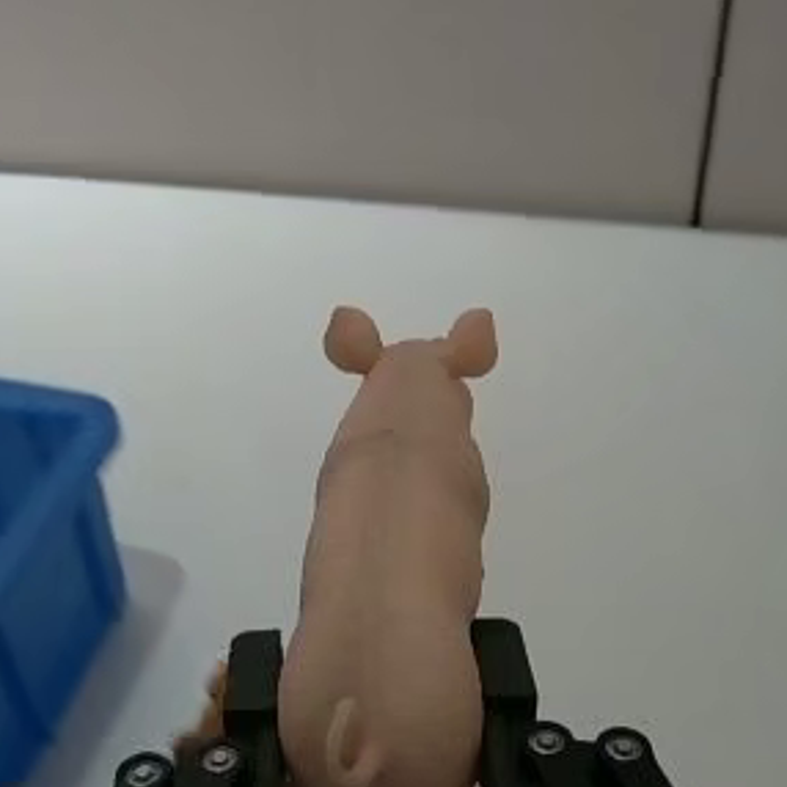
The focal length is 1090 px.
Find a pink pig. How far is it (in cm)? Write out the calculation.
Pixel: (400, 507)
Opposite edges: (300, 593), (479, 600)
Apparent size = √((479 − 300)² + (600 − 593)²) = 179 px
Physical size ≈ 2.7 cm
Distance = focal length × physical size ÷ apparent size = 1090 × 2.7 ÷ 179 = 16.4 cm
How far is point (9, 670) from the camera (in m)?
0.280
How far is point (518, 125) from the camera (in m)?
0.514
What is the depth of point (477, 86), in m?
0.509
